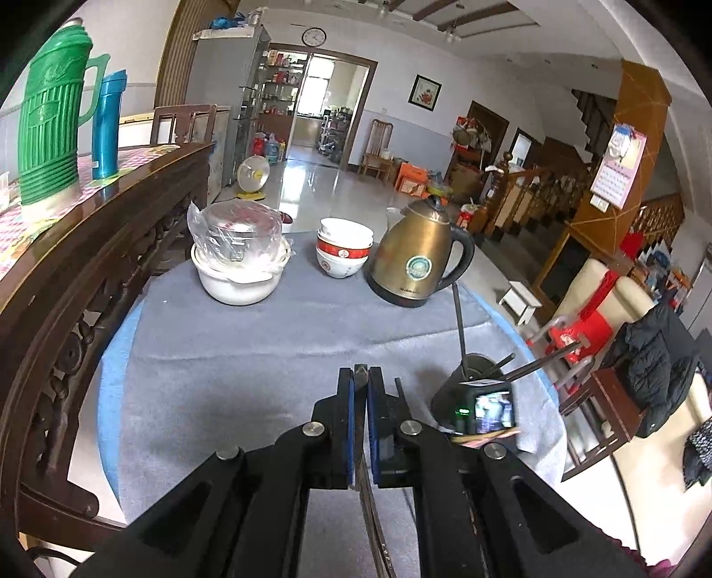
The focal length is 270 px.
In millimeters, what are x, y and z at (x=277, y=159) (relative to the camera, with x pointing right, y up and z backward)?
(-1165, 2177, -3532)

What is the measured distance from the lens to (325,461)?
0.070 m

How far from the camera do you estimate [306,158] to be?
13.068 ft

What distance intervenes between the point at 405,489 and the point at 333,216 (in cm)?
243.0

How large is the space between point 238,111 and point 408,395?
2748 millimetres

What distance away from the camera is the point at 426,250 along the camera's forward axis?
0.512 metres

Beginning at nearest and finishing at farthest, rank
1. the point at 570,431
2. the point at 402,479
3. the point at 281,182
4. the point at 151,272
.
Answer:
1. the point at 402,479
2. the point at 151,272
3. the point at 570,431
4. the point at 281,182

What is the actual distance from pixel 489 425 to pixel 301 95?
4.676 metres

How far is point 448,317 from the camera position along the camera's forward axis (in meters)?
0.599

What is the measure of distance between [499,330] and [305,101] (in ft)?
15.196

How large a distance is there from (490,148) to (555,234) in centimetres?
268.9

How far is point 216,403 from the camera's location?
310mm

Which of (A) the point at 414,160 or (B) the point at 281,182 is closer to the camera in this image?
(B) the point at 281,182

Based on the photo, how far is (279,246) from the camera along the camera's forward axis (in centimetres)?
45.4

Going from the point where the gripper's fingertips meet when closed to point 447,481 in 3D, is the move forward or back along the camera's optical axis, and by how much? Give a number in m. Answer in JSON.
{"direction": "back", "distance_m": 0.074}

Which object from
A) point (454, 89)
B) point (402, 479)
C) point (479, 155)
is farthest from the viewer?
point (479, 155)

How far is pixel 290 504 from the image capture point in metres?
0.052

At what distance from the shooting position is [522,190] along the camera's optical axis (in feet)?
8.651

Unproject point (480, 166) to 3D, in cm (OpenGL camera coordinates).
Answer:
(234.6, 261.5, -424.9)

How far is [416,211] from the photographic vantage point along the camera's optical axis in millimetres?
497

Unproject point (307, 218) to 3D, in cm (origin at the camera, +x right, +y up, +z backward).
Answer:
(-41.8, 76.8, -228.8)

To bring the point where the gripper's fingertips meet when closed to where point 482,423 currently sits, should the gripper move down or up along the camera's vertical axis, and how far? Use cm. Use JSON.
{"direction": "down", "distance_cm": 7.3}

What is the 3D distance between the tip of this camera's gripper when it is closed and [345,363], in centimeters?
30.1

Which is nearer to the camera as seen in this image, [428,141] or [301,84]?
[301,84]

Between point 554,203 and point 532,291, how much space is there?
1790mm

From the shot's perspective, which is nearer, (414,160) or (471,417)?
(471,417)

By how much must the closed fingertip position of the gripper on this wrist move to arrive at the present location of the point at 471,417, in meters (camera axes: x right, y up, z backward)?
(0.106, -0.067, -0.088)
